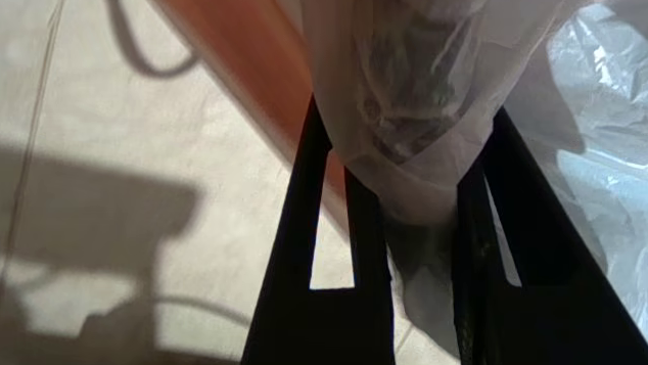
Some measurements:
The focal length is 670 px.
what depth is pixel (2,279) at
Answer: approximately 47.0 centimeters
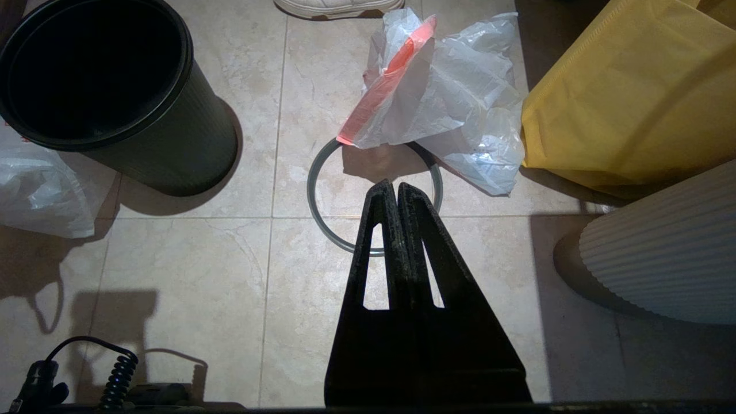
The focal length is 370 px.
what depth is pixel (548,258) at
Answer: approximately 67.3 centimeters
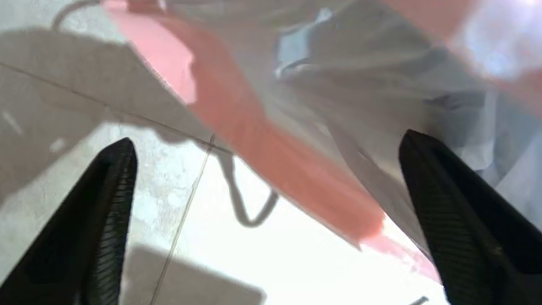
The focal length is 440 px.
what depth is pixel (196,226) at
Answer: approximately 44.0 centimeters
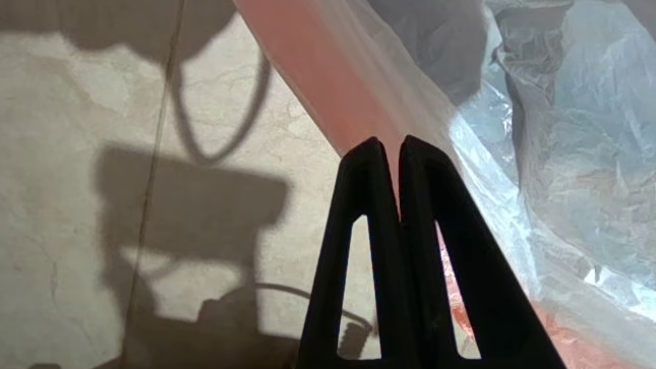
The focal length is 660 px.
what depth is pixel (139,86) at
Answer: approximately 49.5 centimeters
